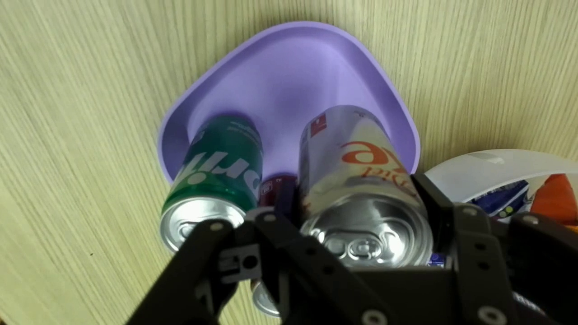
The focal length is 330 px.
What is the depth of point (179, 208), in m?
0.180
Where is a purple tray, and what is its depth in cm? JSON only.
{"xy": [301, 70], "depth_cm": 25.2}
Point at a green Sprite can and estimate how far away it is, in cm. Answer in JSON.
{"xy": [213, 193], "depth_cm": 17.8}
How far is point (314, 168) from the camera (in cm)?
15.5
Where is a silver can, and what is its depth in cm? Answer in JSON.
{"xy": [364, 208], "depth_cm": 12.7}
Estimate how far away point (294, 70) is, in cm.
25.2
